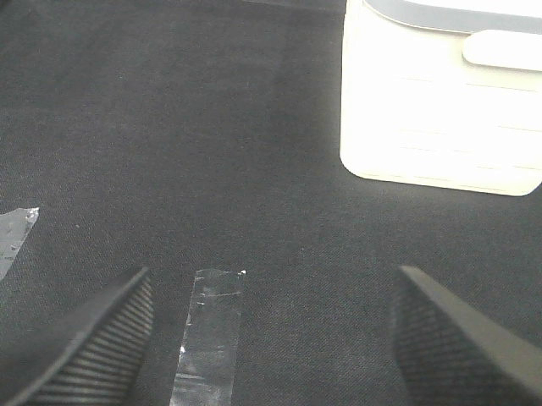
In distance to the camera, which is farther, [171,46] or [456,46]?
[171,46]

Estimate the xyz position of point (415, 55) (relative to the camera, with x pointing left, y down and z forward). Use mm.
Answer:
(-113, -105, 335)

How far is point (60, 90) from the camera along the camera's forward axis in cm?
53.1

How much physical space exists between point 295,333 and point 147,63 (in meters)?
0.405

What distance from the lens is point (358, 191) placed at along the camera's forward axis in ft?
1.478

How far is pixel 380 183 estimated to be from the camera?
45.9 cm

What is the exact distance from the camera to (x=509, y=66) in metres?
0.317

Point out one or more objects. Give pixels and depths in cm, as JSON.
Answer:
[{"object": "white container", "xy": [441, 102], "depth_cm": 36.6}]

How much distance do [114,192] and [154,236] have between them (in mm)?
71

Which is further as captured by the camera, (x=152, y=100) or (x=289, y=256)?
(x=152, y=100)

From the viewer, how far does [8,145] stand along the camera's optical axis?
471mm

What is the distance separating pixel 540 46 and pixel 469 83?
0.055 metres

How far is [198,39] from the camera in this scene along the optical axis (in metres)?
0.610

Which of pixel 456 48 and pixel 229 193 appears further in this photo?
pixel 229 193

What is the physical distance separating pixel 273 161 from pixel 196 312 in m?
0.187

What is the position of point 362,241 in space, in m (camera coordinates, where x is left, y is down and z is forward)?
(-0.089, 0.052, 0.412)

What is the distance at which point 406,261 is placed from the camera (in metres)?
0.401

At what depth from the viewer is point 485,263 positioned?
403mm
